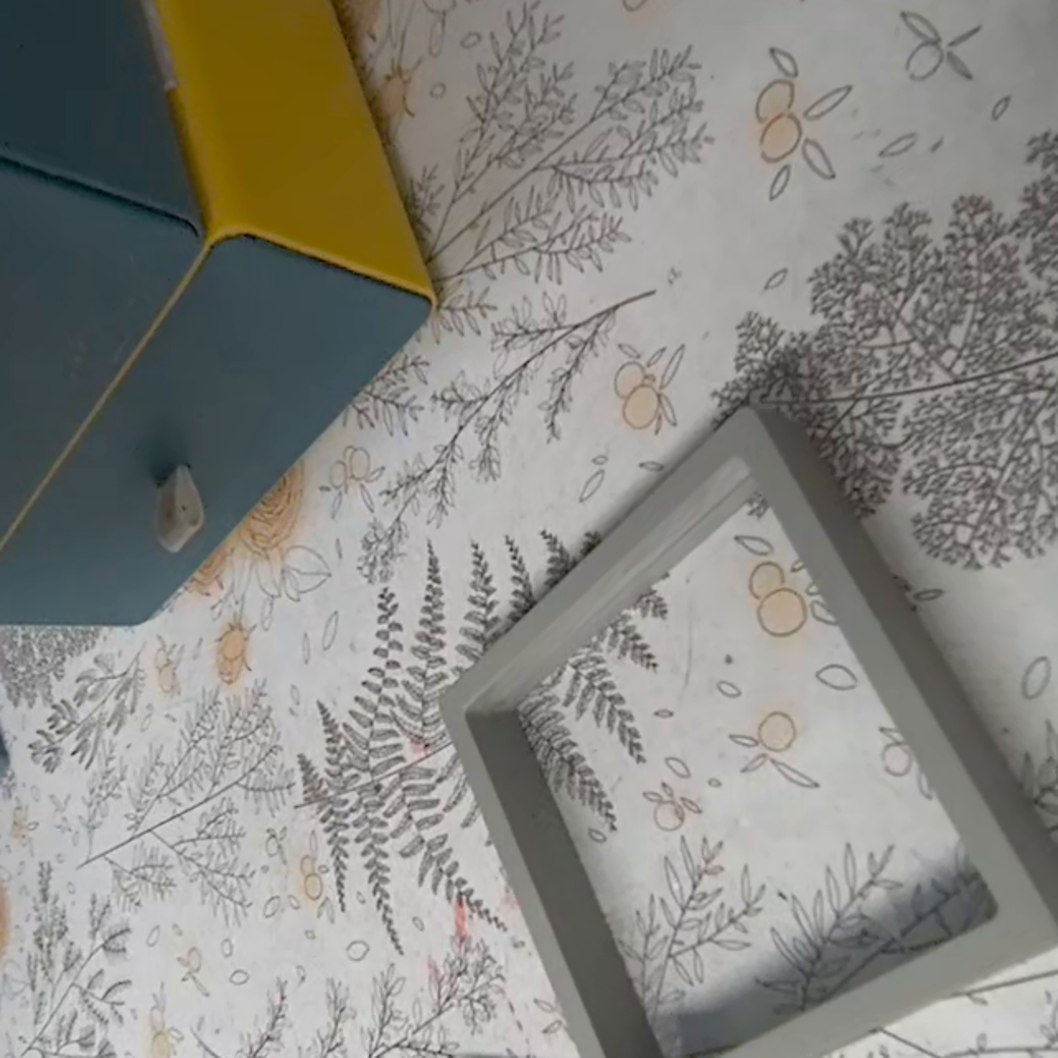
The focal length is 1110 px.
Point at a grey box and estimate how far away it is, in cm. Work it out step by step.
Position in the image: (753, 462)
Edge pixels: (599, 545), (859, 1038)
Apparent size = √((859 − 599)² + (1038 − 545)²) = 557 px
True size ≈ 10.8 cm
Depth = focal length × true size ÷ apparent size = 1110 × 10.8 ÷ 557 = 21.5 cm
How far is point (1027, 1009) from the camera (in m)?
0.205
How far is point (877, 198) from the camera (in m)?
0.225
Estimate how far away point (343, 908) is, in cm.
34.4
